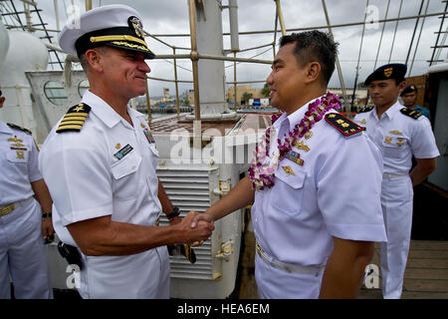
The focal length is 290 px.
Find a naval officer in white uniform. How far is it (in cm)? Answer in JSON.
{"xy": [112, 166], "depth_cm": 87.8}
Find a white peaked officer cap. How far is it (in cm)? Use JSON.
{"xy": [105, 31], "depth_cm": 90.2}
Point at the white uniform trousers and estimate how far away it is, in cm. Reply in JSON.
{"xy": [395, 233], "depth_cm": 160.5}
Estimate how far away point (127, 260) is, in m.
0.969
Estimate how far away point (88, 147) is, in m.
0.807
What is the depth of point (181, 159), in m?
1.372
